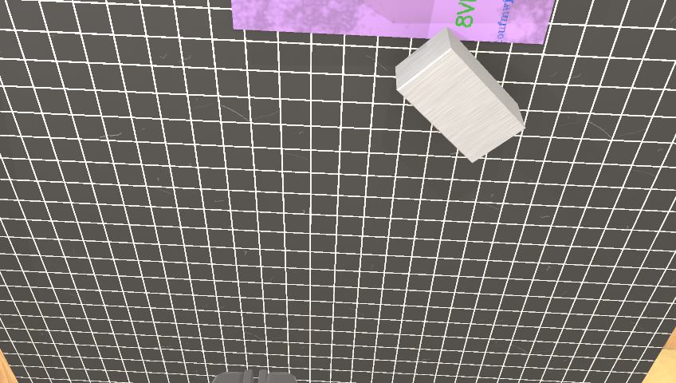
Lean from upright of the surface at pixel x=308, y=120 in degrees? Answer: 90 degrees
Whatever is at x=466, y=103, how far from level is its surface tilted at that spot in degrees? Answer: 0 degrees
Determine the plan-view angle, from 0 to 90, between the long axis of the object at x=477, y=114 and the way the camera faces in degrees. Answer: 47 degrees
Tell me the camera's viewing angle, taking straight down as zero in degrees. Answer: 41 degrees
